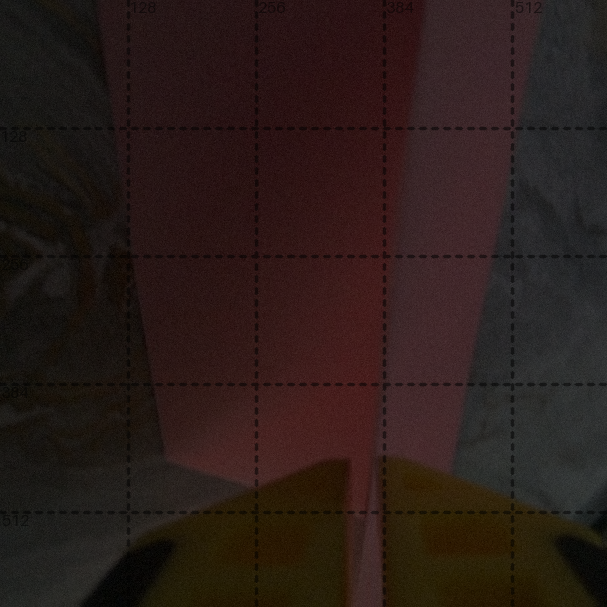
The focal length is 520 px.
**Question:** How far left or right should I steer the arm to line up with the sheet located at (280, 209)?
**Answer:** Estimate: 1.1 cm to the left.

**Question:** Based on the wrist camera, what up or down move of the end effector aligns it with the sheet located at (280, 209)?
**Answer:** Approximately 5.0 cm up.

